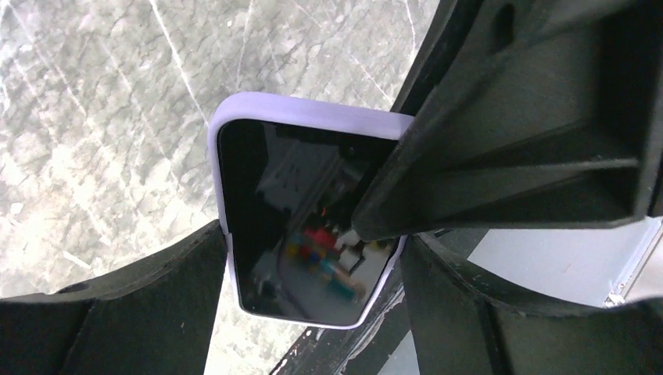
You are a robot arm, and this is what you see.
Prompt: Judging by depth only, is the spot at pixel (574, 91) nearer to the viewer than the spot at pixel (100, 63)? (yes/no)
Response: yes

Prompt: what's the real distance the spot at pixel (318, 298) to the spot at pixel (574, 91)
Response: About 13.9 cm apart.

Prompt: Estimate the real-world distance between the spot at pixel (407, 17) and the spot at pixel (100, 63).
Response: ~27.9 cm

Prompt: Where along the depth axis is the spot at pixel (318, 298), counting from the camera?
Response: About 17.3 cm from the camera.

